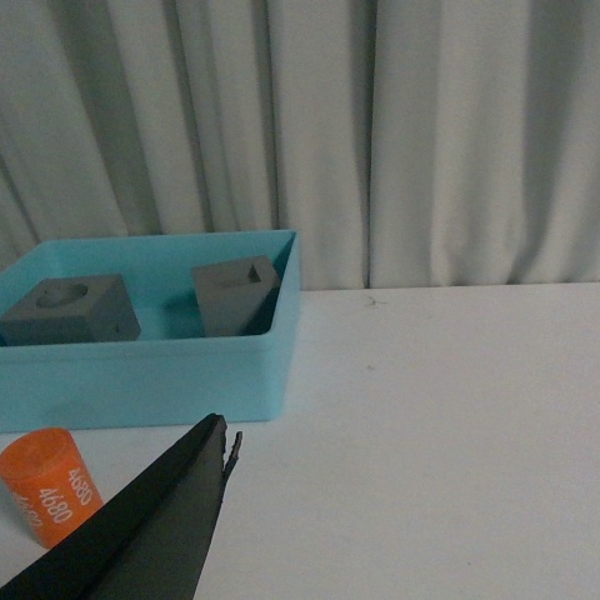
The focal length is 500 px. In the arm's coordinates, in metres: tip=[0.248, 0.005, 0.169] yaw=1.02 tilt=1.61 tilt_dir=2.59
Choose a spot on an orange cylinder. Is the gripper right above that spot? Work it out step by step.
Orange cylinder: pixel (43, 469)
Spot straight below the gripper: below the picture
Error right in the picture ≈ -0.229 m
Error up in the picture ≈ 0.161 m
Picture right, in the arm's axes = (cos(yaw), sin(yaw)) = (cos(1.02), sin(1.02)) = (0.523, 0.852)
Picture up, in the arm's axes = (-sin(yaw), cos(yaw)) = (-0.852, 0.523)
Move = error right × picture right + error up × picture up = -0.229 × (0.523, 0.852) + 0.161 × (-0.852, 0.523) = (-0.257, -0.111) m
Goal = tip + move = (0.248, 0.005) + (-0.257, -0.111) = (-0.009, -0.106) m
Distance to move = √((-0.257)² + (-0.111)²) = 0.280 m
Lined up (within 0.02 m)? 0.280 ≥ 0.02, so no
